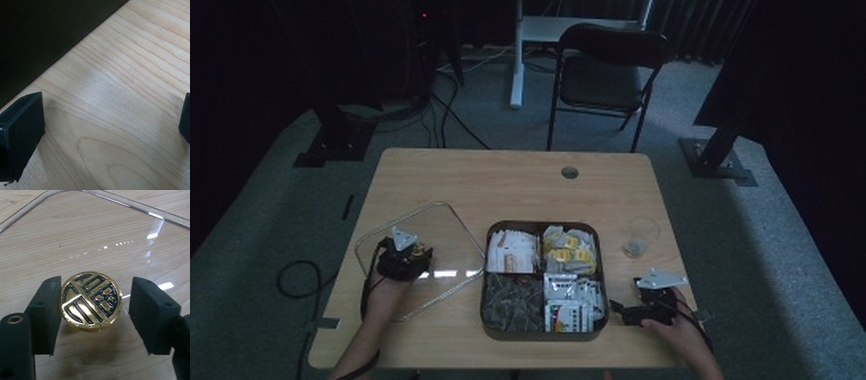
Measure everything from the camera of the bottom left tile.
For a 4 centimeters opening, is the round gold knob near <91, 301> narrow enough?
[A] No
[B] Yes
B
